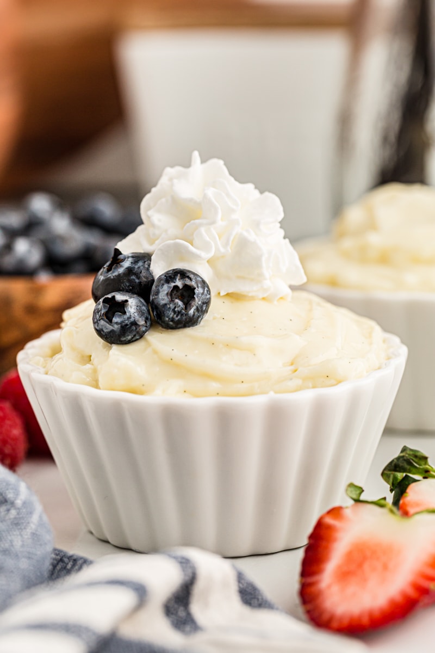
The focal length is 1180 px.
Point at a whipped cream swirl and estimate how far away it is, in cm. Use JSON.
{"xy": [217, 232], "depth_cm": 29.6}
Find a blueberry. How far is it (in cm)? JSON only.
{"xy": [124, 275], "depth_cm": 28.4}
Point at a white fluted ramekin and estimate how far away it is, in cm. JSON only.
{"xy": [211, 457], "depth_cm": 27.0}
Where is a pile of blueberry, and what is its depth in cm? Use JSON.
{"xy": [144, 297], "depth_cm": 28.5}
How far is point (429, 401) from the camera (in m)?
0.363
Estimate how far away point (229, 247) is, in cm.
29.2
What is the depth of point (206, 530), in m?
0.280
